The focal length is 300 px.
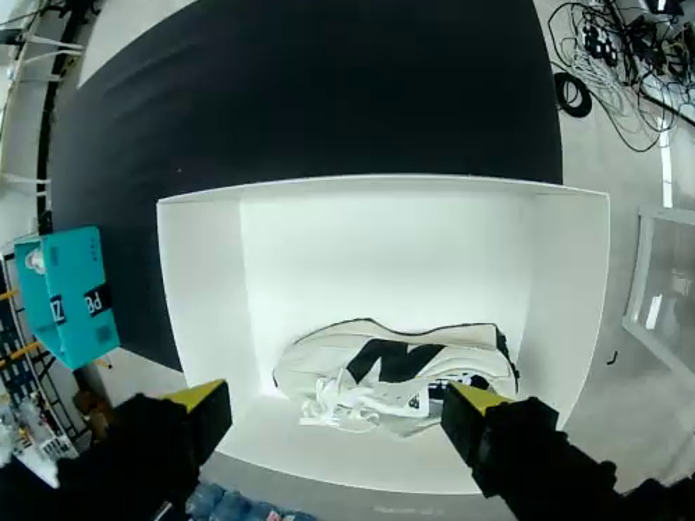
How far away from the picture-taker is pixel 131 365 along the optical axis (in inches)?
69.66

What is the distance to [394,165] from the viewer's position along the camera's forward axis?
1.025 feet

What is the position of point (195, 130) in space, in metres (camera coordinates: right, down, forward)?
(-0.221, -0.198, 0.363)

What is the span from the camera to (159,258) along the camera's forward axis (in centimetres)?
42.7

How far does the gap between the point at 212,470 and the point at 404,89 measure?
2.749m

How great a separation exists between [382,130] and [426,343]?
24.4cm

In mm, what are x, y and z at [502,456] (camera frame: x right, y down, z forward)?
(43, 52, 59)

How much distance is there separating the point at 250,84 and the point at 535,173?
373 mm

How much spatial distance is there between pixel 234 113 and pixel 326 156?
0.152 meters

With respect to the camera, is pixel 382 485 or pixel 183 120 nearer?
pixel 382 485

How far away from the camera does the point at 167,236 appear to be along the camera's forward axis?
24.4 cm

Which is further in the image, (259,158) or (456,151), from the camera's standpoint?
(259,158)

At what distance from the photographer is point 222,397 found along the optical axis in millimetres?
93

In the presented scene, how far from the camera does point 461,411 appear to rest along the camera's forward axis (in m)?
0.088

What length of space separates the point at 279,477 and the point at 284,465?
190.0 centimetres

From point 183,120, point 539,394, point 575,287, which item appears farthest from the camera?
point 183,120

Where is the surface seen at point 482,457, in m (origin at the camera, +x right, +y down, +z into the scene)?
(0.042, 0.058, 0.067)

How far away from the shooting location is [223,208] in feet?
1.088

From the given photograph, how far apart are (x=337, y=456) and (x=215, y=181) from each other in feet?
1.282

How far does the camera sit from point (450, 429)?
0.312ft

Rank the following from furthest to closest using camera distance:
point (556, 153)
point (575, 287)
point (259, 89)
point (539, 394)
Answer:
point (259, 89)
point (556, 153)
point (539, 394)
point (575, 287)

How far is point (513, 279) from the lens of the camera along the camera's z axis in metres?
0.301

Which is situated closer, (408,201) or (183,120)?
(408,201)
